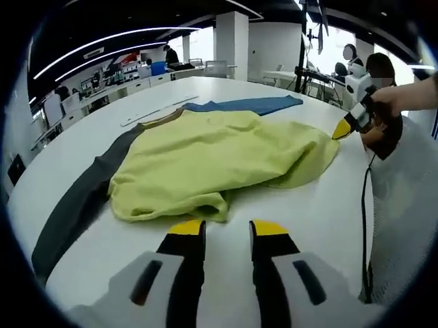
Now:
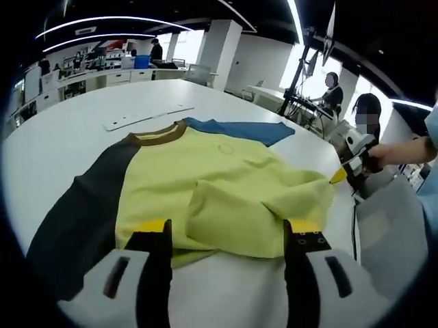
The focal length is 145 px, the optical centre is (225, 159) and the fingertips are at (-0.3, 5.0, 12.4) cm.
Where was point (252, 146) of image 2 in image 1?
[242, 115]
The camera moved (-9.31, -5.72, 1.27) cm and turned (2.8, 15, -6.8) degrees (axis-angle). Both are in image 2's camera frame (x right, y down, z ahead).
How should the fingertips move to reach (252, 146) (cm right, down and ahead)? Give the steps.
Same point in image 1: (242, 115)
Lens distortion: small
With the camera's turn undone = (242, 115) rotated by (-2.8, -15, 6.8) degrees = (209, 123)
Parallax in x = 209 - 252 = -43 px
Pixels from centre = 209 - 225 = -16 px
Depth = (focal length × move right - pixels from centre × move ahead) / parallax = (145 × (-9.31) - (-16) × 1.27) / (-43) = (-1349.95 - (-20.32)) / (-43) = -1329.63 / (-43) = 30.9 cm
Right of the camera = (x - centre x) × depth / focal length = (252 - 225) × 30.9 / 145 = 5.8 cm
Down from the camera = (y - centre y) × depth / focal length = (146 - 159) × 30.9 / 145 = -2.8 cm
Offset = (right, down, depth) - fingertips = (5.8, -2.8, 30.9) - (-0.3, 5.0, 12.4) = (6.1, -7.8, 18.5) cm
Between the fingers? no
